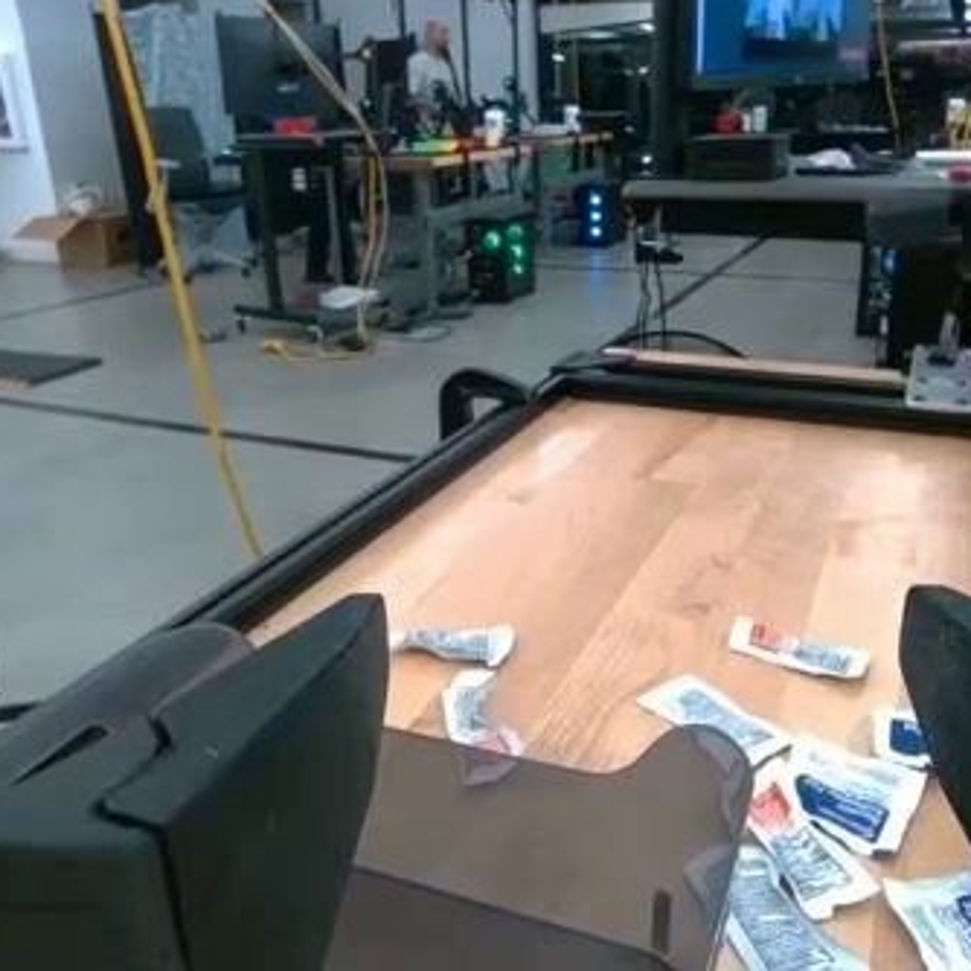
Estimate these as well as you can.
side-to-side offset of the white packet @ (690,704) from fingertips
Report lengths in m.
Something like 0.047 meters right.

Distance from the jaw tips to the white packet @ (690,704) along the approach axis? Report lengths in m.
Roughly 0.241 meters.

